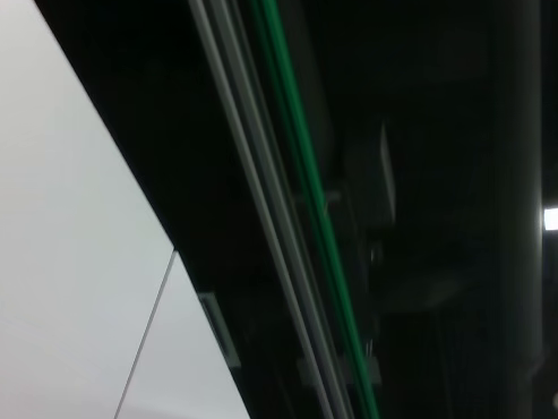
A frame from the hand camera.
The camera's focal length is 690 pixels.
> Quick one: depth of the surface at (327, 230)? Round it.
230 centimetres or so.
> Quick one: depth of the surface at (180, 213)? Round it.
247 centimetres or so.
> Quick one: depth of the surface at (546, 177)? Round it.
260 centimetres or so.
